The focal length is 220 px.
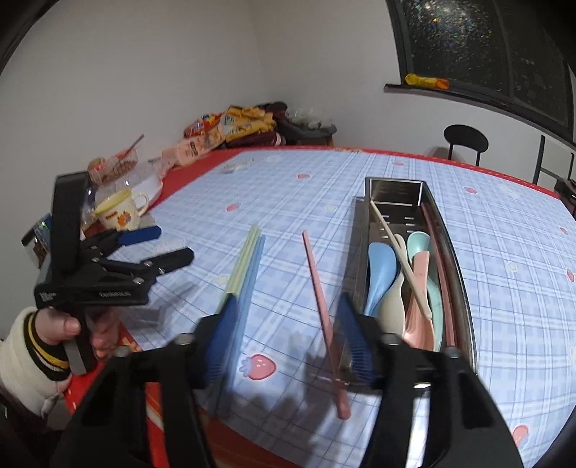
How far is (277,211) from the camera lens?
0.350 metres

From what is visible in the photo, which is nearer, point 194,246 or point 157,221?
point 194,246

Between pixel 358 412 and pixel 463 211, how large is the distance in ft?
1.073

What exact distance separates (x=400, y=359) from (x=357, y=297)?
9.4cm

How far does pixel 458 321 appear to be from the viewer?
4.79 inches

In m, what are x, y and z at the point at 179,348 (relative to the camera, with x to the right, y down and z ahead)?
(-0.039, 0.039, 0.066)

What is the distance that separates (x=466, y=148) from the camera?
32.43 inches

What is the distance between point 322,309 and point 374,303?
4.7 centimetres

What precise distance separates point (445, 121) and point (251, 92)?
112.7 cm

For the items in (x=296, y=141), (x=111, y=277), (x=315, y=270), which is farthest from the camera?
(x=296, y=141)

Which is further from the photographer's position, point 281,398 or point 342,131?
point 342,131

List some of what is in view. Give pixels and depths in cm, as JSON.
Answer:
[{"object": "steel utensil tray", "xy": [446, 255], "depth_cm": 17.2}, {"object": "yellow-rimmed mug", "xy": [122, 212], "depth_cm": 35.0}, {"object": "pink chopstick", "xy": [324, 306], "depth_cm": 19.5}]

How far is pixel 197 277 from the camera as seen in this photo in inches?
10.18

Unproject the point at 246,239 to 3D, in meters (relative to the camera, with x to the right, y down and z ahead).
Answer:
(-0.057, 0.000, 0.306)

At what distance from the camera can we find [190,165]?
726 millimetres

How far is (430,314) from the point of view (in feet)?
0.437

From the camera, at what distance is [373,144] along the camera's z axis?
45.17 inches

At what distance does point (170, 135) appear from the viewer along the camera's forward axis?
0.768 meters
